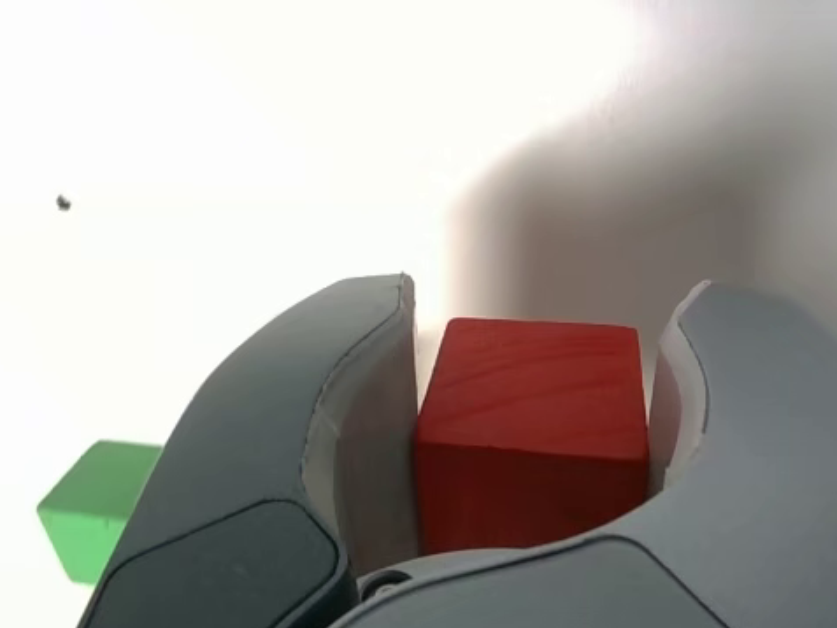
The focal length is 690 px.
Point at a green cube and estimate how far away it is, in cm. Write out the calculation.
Pixel: (104, 507)
Edges: (60, 559), (117, 443)
Apparent size = sqrt((117 - 60)**2 + (559 - 443)**2) = 129 px
Actual size ~ 4.7 cm
Depth = focal length * actual size / apparent size = 690 * 4.7 / 129 = 25.1 cm
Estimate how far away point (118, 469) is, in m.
0.260
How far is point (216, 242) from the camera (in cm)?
21.5
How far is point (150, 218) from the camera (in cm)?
21.5
